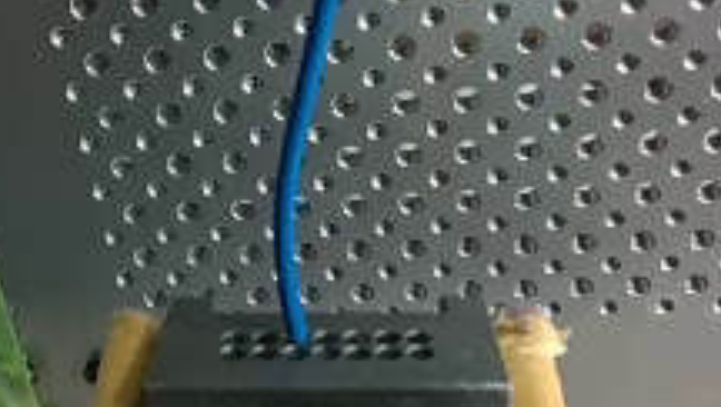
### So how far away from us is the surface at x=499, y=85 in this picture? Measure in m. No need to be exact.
0.33

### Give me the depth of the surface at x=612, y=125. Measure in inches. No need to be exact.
13

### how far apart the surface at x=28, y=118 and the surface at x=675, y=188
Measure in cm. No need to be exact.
22

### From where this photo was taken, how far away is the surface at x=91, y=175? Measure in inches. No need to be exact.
14

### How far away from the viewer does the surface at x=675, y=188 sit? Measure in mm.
345

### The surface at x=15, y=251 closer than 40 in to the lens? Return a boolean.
true

